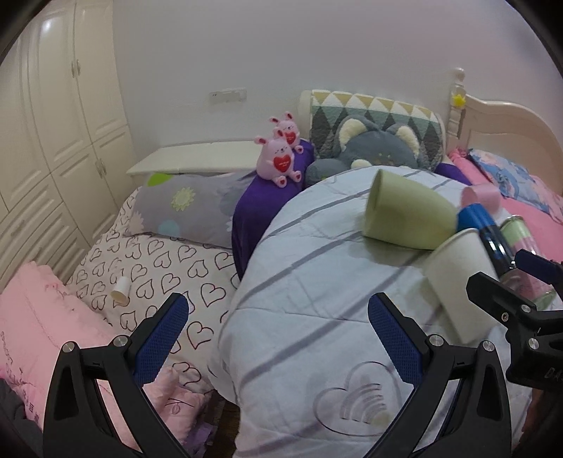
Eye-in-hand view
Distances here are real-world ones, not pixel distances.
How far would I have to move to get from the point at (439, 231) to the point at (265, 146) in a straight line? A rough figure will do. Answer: 51 cm
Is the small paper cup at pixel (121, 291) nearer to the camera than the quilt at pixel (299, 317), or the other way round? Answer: the quilt
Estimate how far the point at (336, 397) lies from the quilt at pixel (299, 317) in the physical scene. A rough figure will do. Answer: 7 cm
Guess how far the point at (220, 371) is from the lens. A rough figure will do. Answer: 23 cm
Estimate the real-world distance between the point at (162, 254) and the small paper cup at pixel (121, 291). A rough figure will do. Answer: 24 cm
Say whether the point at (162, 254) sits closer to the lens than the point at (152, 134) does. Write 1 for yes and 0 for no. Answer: 1
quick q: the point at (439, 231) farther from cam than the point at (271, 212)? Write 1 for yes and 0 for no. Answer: 0
